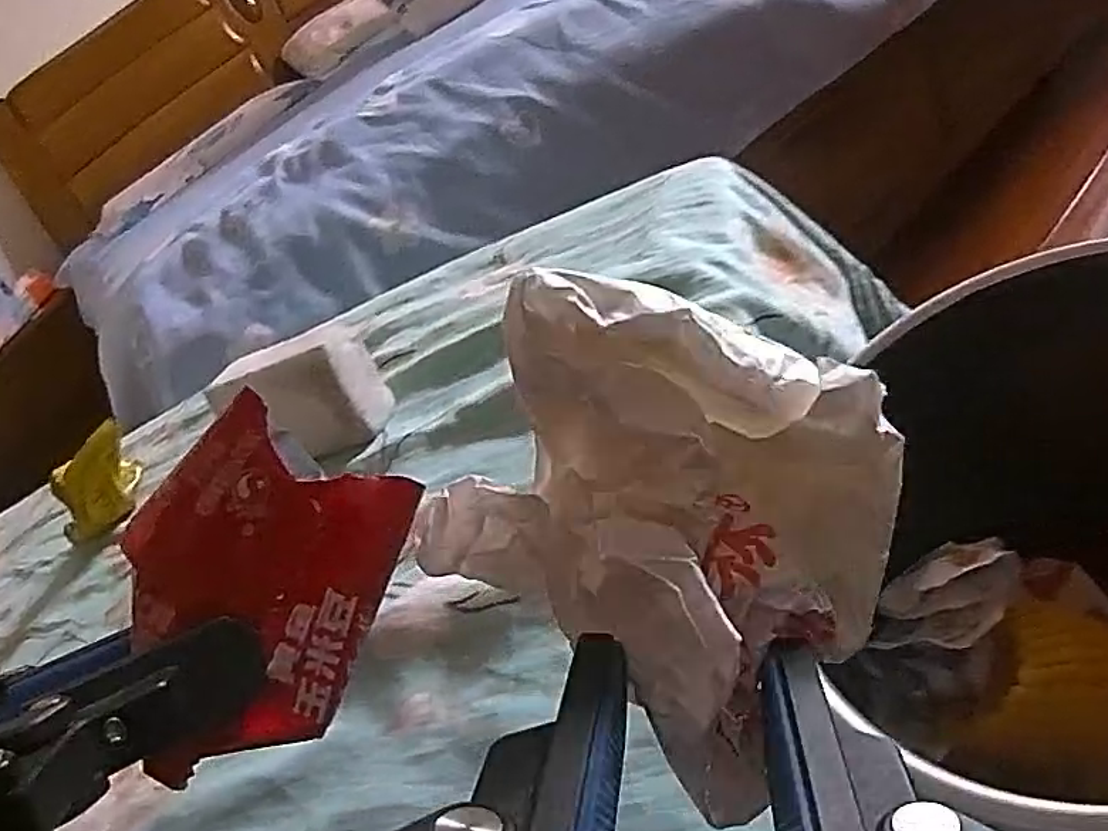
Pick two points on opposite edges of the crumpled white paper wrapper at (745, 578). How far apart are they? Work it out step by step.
True span ≈ 5.3 cm
Opposite edges: (527, 491), (868, 628)
Span in pixels = √((868 - 527)² + (628 - 491)²) = 367 px
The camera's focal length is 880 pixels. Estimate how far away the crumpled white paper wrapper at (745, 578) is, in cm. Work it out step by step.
Depth = focal length × true span / span in pixels = 880 × 5.3 / 367 = 12.7 cm
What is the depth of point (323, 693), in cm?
16.3
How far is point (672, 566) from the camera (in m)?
0.11
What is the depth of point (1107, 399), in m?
0.29
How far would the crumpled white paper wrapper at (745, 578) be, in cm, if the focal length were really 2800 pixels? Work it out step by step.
Depth = focal length × true span / span in pixels = 2800 × 5.3 / 367 = 40.4 cm
